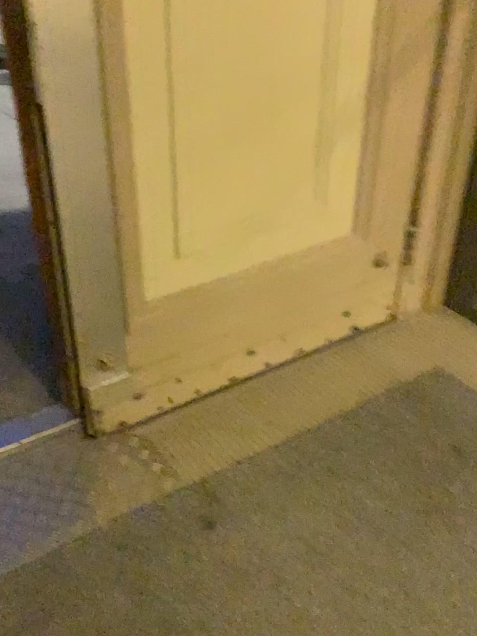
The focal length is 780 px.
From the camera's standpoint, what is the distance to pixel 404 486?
196 cm

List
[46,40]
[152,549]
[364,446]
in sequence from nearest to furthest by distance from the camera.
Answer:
[46,40] → [152,549] → [364,446]

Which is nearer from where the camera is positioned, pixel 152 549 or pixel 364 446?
pixel 152 549

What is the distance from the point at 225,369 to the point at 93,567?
2.36 feet

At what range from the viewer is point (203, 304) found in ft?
6.88

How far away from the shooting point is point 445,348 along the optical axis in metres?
2.47

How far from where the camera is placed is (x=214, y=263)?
206 centimetres

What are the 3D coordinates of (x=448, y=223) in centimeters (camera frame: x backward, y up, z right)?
(-251, 30, 68)

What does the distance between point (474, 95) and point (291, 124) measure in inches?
24.2

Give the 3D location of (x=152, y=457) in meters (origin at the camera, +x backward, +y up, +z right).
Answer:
(-2.03, -0.37, -0.23)

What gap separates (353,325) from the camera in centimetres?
251

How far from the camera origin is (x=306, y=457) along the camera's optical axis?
2.05 m

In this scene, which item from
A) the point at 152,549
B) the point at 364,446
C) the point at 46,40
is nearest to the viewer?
the point at 46,40

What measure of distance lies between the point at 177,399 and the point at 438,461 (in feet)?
2.36

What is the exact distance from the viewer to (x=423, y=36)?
2.10m

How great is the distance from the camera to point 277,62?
187 cm

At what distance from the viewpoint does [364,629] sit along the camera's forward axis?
1.63 m

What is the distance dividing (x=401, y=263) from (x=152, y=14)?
1.23 m

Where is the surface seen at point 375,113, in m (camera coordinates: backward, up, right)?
(-2.13, 0.56, 0.38)

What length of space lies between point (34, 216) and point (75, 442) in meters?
0.64

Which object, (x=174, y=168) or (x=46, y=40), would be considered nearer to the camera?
(x=46, y=40)

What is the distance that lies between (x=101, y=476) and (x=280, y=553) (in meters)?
0.50
